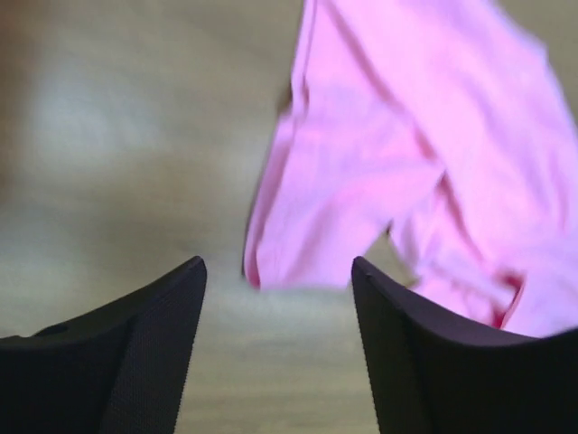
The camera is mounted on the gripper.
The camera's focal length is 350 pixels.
the point at (284, 89) distance from lens: 255 mm.
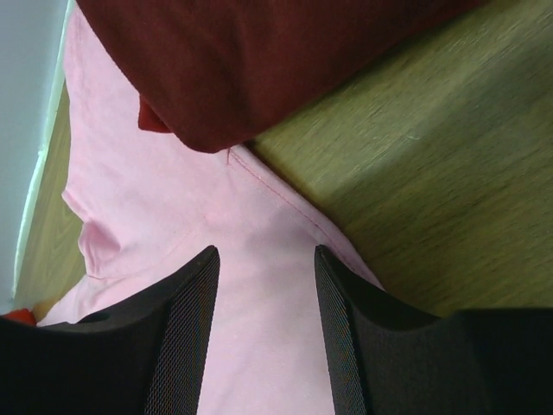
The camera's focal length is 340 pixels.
the point at (100, 31) distance from lens: 130 mm.
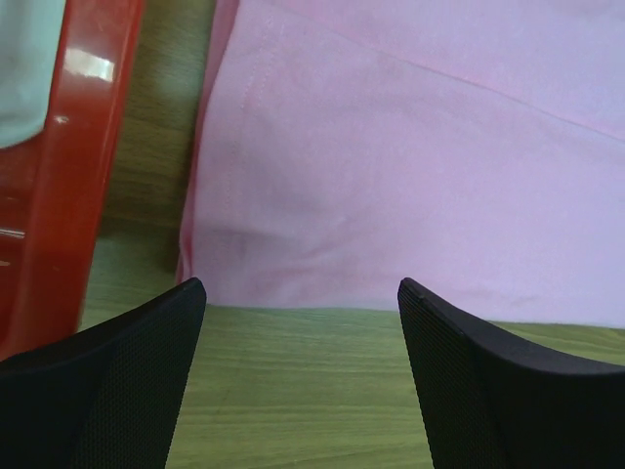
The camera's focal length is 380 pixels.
the point at (361, 74) distance from lens: 184 mm.
